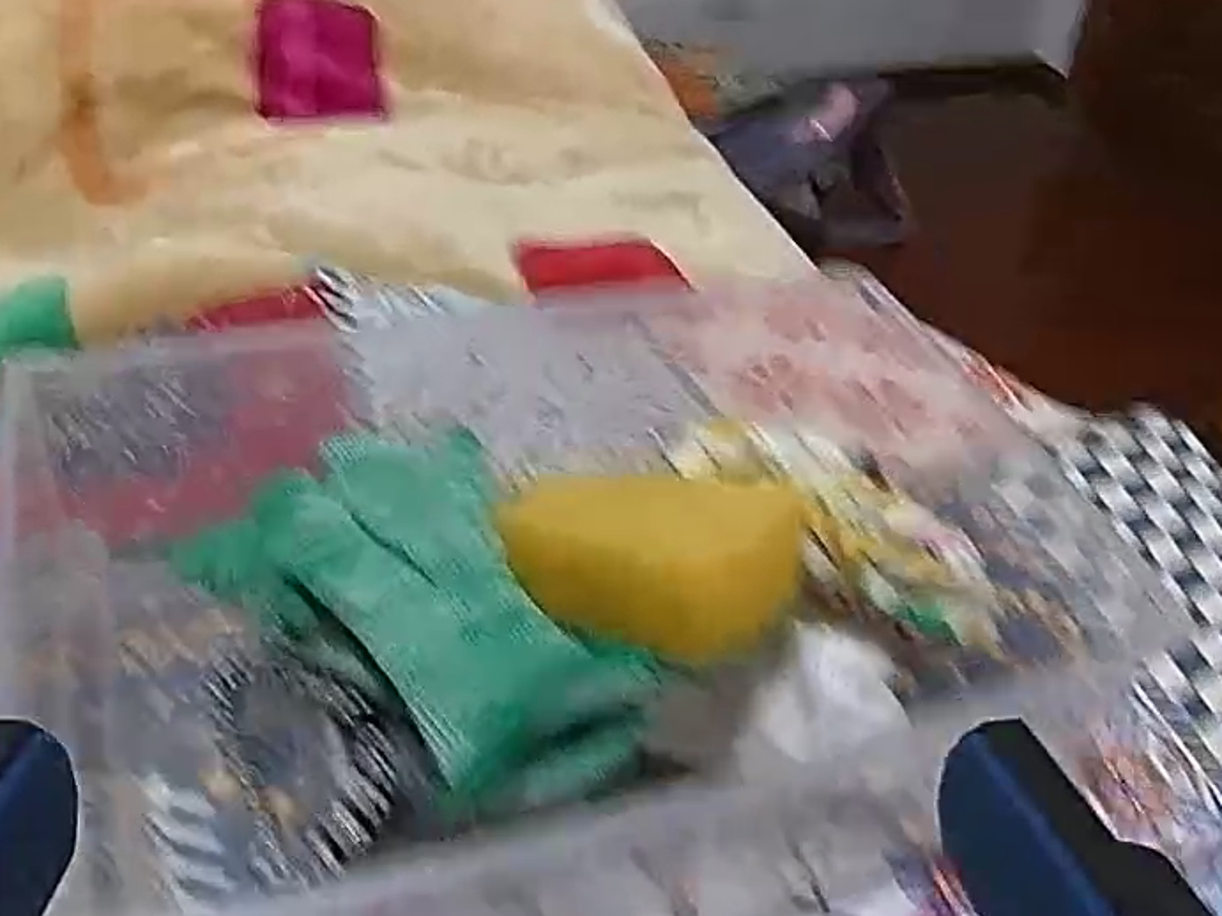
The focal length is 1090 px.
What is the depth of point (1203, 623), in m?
0.315
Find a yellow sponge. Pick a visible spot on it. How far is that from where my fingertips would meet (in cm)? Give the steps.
Where the fingertips would meet: pixel (509, 711), depth ≈ 13.1 cm
Yellow sponge: pixel (648, 559), depth ≈ 21.8 cm
Ahead = object depth - fingertip depth = 21.8 - 13.1 = 8.7 cm
Right of the fingertips ≈ 2.8 cm
Down from the fingertips ≈ -0.8 cm
Straight-line distance = sqrt(ahead^2 + right^2 + down^2) = sqrt(8.7^2 + 2.8^2 + (-0.8)^2) = 9.2 cm
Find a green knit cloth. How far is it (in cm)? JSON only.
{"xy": [460, 630], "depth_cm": 21.2}
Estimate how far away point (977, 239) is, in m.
1.617
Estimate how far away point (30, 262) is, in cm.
53.0
